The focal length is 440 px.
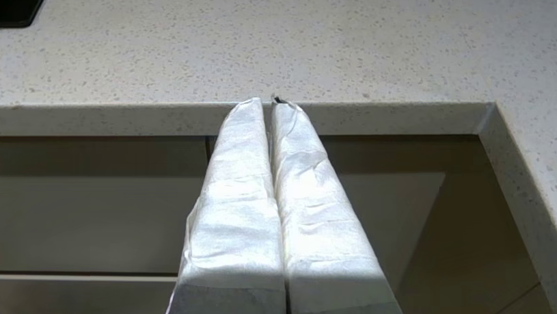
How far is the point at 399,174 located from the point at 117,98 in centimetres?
25.5

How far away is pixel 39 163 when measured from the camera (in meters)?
0.373

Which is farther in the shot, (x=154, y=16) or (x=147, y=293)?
(x=147, y=293)

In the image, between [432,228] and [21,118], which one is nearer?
[21,118]

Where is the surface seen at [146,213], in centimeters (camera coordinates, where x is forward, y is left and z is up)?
(44.4, 13.7, -5.9)

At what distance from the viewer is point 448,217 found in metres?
0.450

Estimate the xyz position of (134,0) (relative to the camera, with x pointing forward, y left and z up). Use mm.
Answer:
(391, 134, 146)

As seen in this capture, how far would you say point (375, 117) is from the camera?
33.1 centimetres

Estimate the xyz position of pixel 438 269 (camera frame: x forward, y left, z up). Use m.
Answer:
(0.526, -0.178, -0.126)

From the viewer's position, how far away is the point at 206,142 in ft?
1.163

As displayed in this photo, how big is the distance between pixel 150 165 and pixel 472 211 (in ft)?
0.953

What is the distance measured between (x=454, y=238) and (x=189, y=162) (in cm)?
27.5

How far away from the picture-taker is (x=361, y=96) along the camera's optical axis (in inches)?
12.80

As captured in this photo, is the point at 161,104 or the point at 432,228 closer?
the point at 161,104

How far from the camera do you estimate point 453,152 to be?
385mm

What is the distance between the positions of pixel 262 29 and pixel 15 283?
0.483m

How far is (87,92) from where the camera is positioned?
0.318 metres

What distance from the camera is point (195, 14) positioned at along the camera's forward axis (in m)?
0.378

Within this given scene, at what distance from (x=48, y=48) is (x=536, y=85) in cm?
38.0

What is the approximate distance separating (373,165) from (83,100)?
24.9cm

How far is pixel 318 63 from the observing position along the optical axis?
13.51 inches
